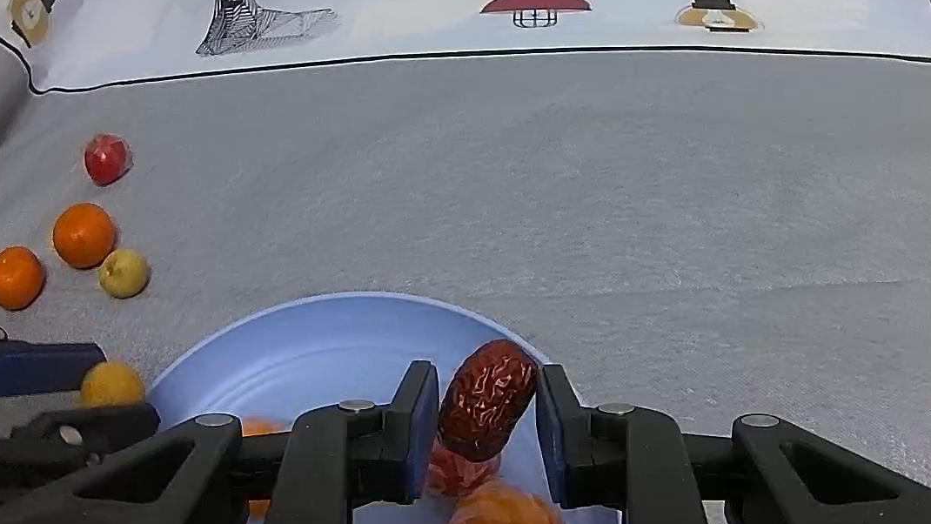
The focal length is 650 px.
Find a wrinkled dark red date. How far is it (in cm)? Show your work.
Position in the image: (491, 391)
Opposite edges: (455, 453), (516, 344)
Apparent size = √((516 - 455)² + (453 - 344)²) = 125 px
Actual size ≈ 2.9 cm
Depth = focal length · actual size / apparent size = 650 · 2.9 / 125 = 15.1 cm
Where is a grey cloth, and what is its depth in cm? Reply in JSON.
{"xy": [930, 265], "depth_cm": 28.0}
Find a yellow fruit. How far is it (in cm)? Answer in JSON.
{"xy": [109, 383], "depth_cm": 19.8}
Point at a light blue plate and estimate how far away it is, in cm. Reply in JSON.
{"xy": [287, 359], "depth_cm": 27.2}
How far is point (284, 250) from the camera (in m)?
0.332
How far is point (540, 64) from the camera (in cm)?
42.9
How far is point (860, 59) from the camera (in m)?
0.411
